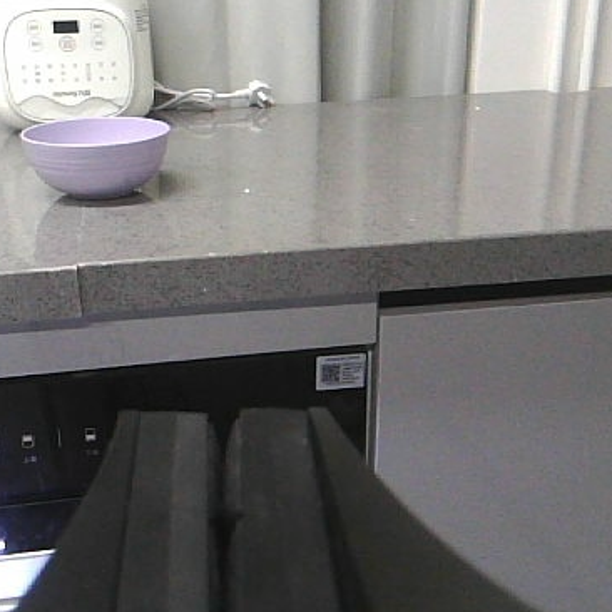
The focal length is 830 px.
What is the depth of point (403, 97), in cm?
123.4
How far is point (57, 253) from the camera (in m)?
0.604
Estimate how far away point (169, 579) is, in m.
0.080
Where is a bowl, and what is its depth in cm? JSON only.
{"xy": [94, 159], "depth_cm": 69.4}
